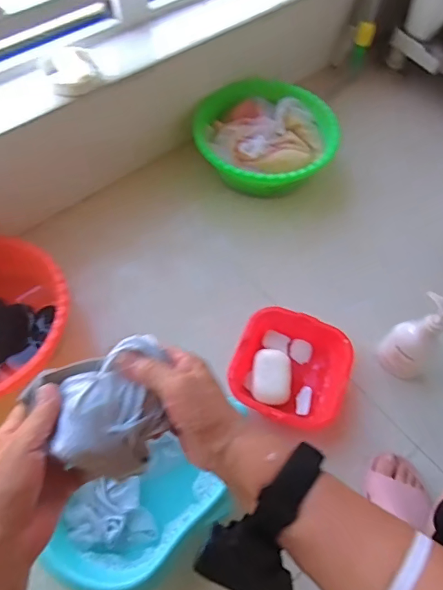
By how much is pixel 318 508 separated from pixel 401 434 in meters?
0.49

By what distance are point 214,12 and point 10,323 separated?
77.4 cm

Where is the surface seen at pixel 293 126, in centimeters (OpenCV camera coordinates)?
(16.2, -37.9, 97.3)

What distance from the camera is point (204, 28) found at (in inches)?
36.91

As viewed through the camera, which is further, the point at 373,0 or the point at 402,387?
the point at 373,0

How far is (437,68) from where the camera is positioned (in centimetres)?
111.3

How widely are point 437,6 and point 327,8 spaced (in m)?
0.27

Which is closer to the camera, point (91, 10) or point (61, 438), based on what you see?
point (61, 438)

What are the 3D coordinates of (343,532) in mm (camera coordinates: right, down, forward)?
(80, 156, 284)

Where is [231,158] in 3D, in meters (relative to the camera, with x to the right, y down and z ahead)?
(0.021, -0.288, 0.909)

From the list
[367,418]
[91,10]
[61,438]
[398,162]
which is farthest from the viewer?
[398,162]

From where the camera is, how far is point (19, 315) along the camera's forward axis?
763mm

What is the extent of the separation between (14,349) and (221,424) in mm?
549

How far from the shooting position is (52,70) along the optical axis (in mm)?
784

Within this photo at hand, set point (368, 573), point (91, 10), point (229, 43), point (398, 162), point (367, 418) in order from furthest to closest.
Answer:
point (398, 162), point (229, 43), point (91, 10), point (367, 418), point (368, 573)

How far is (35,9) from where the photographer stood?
69.4 centimetres

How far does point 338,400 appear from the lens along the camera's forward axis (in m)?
0.70

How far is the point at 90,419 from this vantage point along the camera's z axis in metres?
0.33

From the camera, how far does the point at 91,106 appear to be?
2.946 ft

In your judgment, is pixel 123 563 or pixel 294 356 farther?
pixel 294 356

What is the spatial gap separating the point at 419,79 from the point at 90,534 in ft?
4.27

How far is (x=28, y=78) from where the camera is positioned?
779mm

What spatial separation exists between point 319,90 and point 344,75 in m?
0.08
